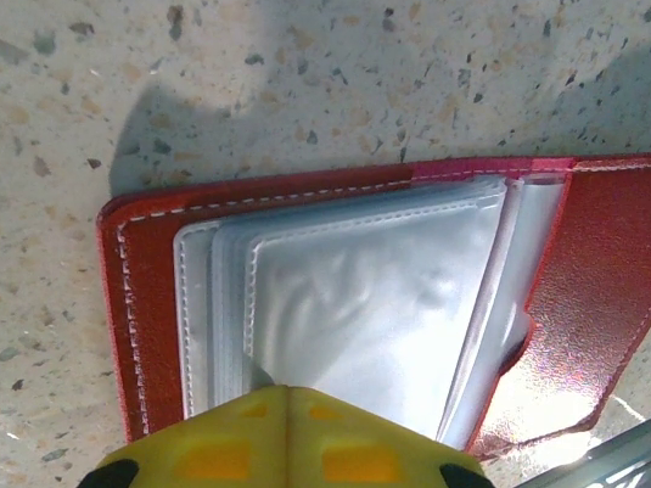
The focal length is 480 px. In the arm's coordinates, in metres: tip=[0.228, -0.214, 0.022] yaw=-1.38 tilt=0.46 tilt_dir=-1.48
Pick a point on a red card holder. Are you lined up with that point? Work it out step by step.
Red card holder: at (601, 289)
Where the gripper would land: (260, 367)
Offset right in the picture ≈ 0.098 m
Offset up in the picture ≈ -0.003 m
Picture right, in the arm's axes = (cos(yaw), sin(yaw)) = (cos(-1.38), sin(-1.38)) = (0.190, -0.982)
Picture up, in the arm's axes = (-sin(yaw), cos(yaw)) = (0.982, 0.190)
Move = offset right · picture right + offset up · picture up = 0.098 · (0.190, -0.982) + (-0.003) · (0.982, 0.190) = (0.016, -0.097) m
Target = tip + move = (0.228, -0.214) + (0.016, -0.097) = (0.244, -0.311) m
Length of the move = √(0.016² + (-0.097)²) = 0.098 m
Lined up (within 0.02 m)? 0.098 ≥ 0.02, so no
